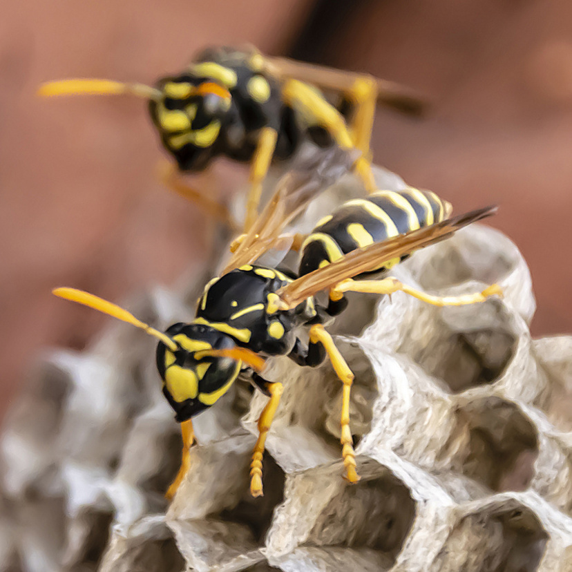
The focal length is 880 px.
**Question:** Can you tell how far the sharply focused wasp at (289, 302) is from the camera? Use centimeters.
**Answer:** ~3.9 cm

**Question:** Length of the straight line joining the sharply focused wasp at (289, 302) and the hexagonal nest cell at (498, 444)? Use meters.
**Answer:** ~0.011 m

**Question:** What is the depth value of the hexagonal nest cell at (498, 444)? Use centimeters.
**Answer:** ~4.0 cm

